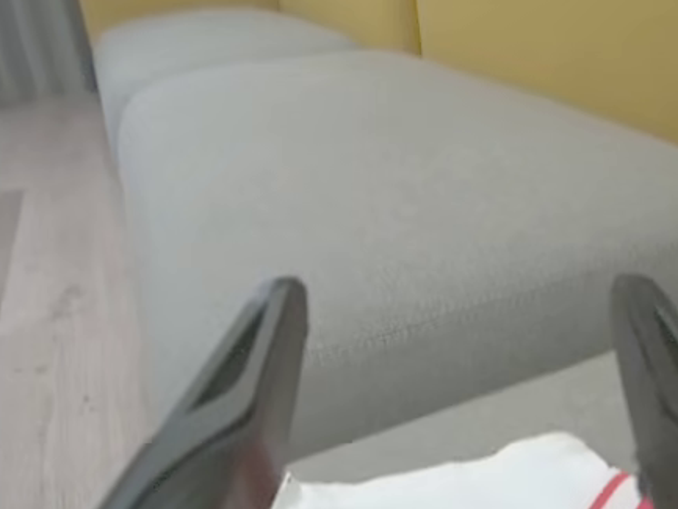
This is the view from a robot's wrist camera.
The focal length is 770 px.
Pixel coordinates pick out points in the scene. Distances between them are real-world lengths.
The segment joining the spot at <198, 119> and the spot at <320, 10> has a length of 1.2 m.
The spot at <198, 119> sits 1.1 m from the camera.
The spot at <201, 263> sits 0.6 m from the camera.
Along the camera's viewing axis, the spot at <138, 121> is 1.2 m out.
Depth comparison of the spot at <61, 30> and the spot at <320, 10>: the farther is the spot at <61, 30>.
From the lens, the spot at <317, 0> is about 2.1 m away.
